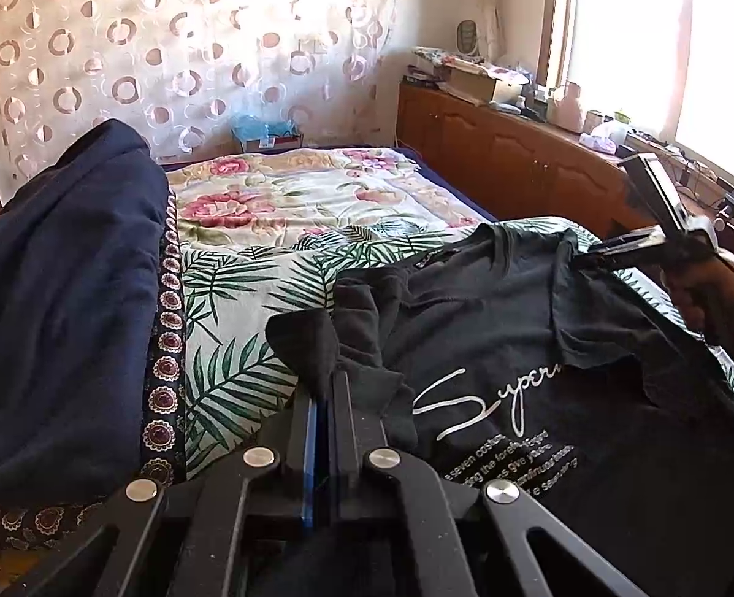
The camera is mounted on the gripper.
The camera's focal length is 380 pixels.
pixel <201, 96> depth (from camera) ... 149.7 cm
further back: pixel <48, 297> or pixel <359, 23> ... pixel <359, 23>
depth of pixel <0, 253> ... 14.9 cm
pixel <520, 134> camera depth ... 137.7 cm
camera depth of pixel <76, 288> ... 15.8 cm
